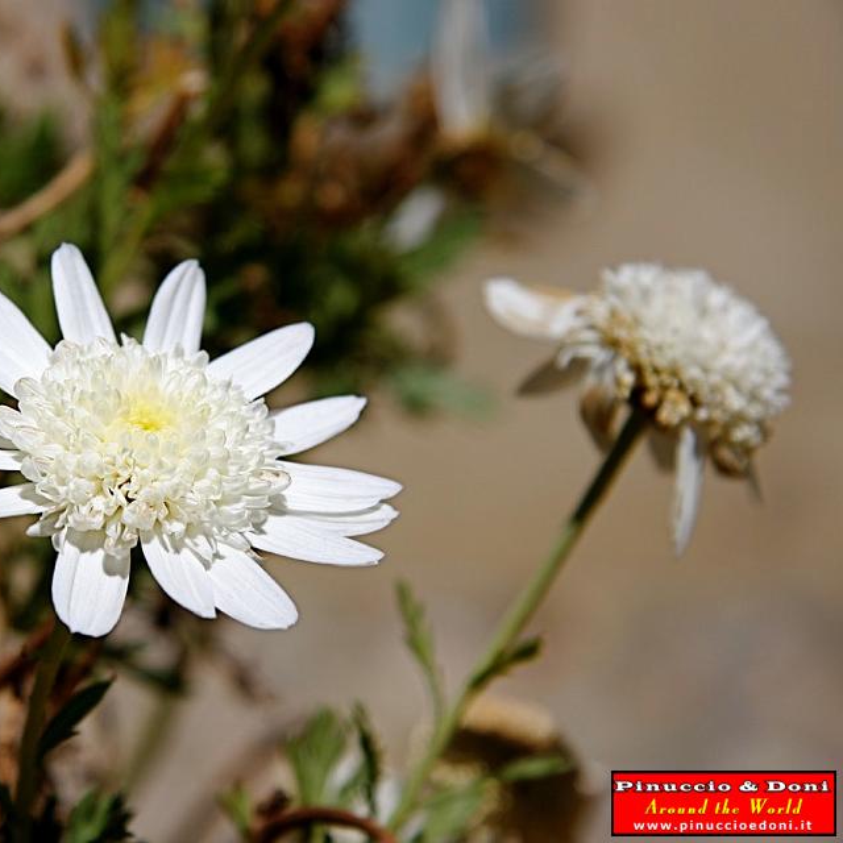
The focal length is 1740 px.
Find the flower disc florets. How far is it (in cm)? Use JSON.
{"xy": [142, 448], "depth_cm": 13.1}
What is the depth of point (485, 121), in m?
0.23
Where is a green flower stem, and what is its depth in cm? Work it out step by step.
Pixel: (520, 615)
Edges: (390, 825), (639, 414)
Size in the image = √((639 - 390)² + (825 - 414)²) = 481 px
Actual size ≈ 4.3 cm
Depth = focal length × actual size / size in the image = 1740 × 4.3 / 481 = 15.6 cm
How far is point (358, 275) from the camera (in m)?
0.22
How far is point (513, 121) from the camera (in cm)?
23.3
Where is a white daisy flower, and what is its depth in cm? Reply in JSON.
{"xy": [146, 451], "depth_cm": 13.1}
